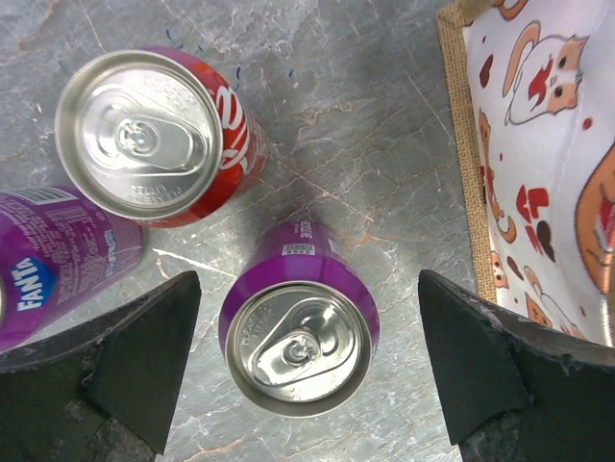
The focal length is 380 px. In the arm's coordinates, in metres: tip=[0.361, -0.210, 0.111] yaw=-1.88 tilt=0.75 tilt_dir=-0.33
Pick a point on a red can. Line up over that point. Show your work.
Red can: pixel (159, 141)
Where the gripper would land: (307, 278)
Error right in the picture ≈ -0.048 m
Error up in the picture ≈ 0.052 m
Picture right, in the arm's axes = (cos(yaw), sin(yaw)) = (cos(-1.88), sin(-1.88)) = (-0.304, -0.953)
Picture up, in the arm's axes = (-sin(yaw), cos(yaw)) = (0.953, -0.304)
Move = error right × picture right + error up × picture up = -0.048 × (-0.304, -0.953) + 0.052 × (0.953, -0.304) = (0.064, 0.030) m
Target = tip + move = (0.361, -0.210) + (0.064, 0.030) = (0.425, -0.180) m
Length of the move = √(0.064² + 0.030²) = 0.071 m
Lined up before moving (within 0.02 m)? 0.071 ≥ 0.02, so no
